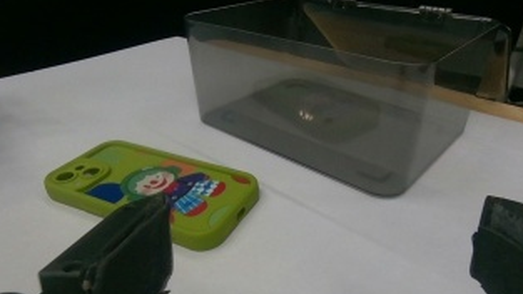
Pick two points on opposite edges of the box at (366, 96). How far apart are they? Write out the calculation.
Actual span: about 24.1 cm
Edges: (194, 77), (466, 108)
Span in the image = sqrt((466 - 194)^2 + (108 - 77)^2) = 274 px
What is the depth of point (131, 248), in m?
0.07
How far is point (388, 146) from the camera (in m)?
0.24
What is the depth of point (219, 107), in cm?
33.8
